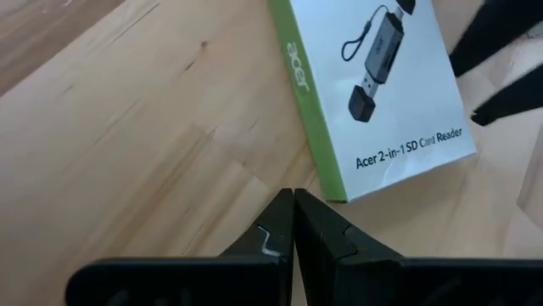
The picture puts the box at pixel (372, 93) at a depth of 113 mm.
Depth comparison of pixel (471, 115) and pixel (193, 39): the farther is pixel (471, 115).
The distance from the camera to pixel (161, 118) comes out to 99 mm.
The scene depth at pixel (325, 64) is 107 mm.
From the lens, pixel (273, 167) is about 112 mm away.
